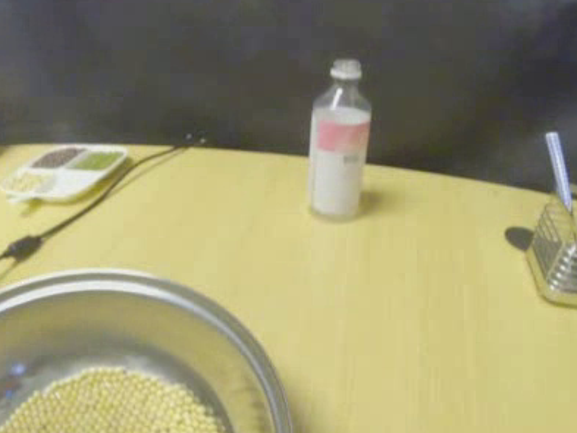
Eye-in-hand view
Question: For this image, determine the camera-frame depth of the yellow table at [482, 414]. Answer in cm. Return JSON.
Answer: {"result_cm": 30.0}

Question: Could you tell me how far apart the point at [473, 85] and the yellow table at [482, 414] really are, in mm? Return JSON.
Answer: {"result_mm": 486}

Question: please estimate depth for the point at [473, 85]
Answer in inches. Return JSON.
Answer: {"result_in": 23.3}

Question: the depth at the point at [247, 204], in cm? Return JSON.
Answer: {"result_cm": 58.1}

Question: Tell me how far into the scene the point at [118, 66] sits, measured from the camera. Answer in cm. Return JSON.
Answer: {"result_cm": 69.1}

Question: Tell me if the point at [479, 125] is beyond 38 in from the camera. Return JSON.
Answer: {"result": false}

